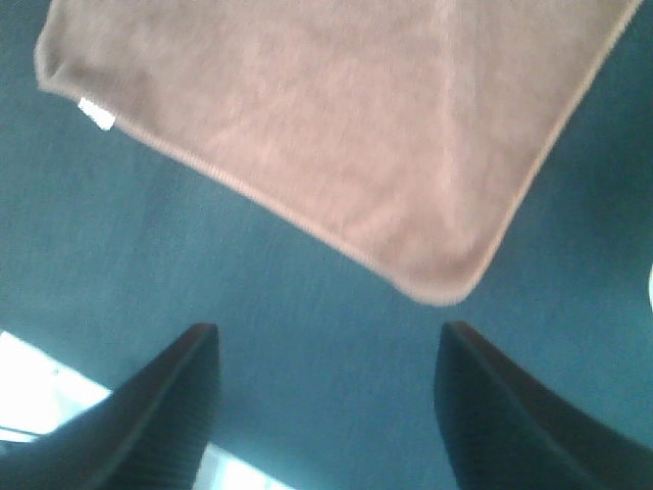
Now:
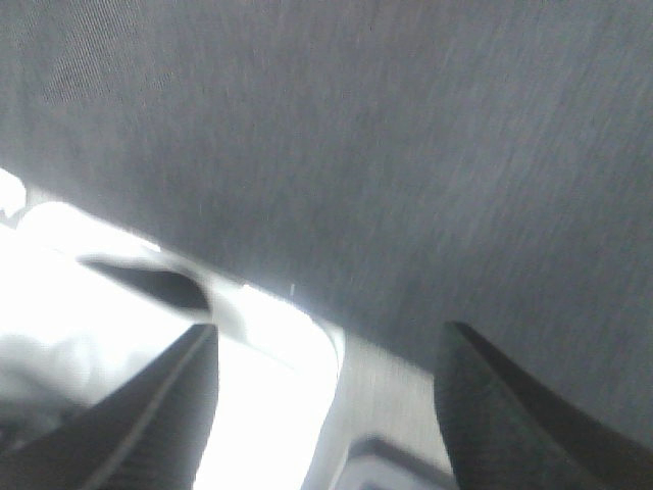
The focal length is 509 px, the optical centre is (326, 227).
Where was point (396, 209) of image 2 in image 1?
[412, 467]
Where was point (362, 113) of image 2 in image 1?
[385, 392]
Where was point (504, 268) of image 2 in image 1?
out of view
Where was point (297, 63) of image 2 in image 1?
[332, 349]
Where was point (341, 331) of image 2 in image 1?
out of view
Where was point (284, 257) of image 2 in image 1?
out of view
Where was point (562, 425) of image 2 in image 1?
on the gripper
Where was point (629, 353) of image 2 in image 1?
out of view
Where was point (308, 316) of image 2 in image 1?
out of view
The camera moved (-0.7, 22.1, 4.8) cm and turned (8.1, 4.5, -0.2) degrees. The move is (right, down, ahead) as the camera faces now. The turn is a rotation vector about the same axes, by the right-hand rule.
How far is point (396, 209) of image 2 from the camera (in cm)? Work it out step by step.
Match in image 1: (412, 467)
Lens distortion: small
Corrected for the turn = (412, 467) rotated by (-8.1, -4.5, 0.2) degrees = (376, 559)
Parallax in y = 559 − 209 = 350 px
Pixels from centre = 559 − 227 = 332 px
Depth = (focal length × move down − pixels from centre × move ahead) / parallax = (509 × 22.1 − 332 × 4.8) / 350 = (11248.9 − 1593.6) / 350 = 9655.3 / 350 = 27.6 cm
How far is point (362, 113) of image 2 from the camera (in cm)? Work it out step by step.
Match in image 1: (385, 392)
Lens distortion: small
Corrected for the turn = (385, 392) rotated by (-8.1, -4.5, 0.2) degrees = (346, 475)
Parallax in y = 475 − 113 = 362 px
Pixels from centre = 475 − 227 = 248 px
Depth = (focal length × move down − pixels from centre × move ahead) / parallax = (509 × 22.1 − 248 × 4.8) / 362 = (11248.9 − 1190.4) / 362 = 10058.5 / 362 = 27.8 cm
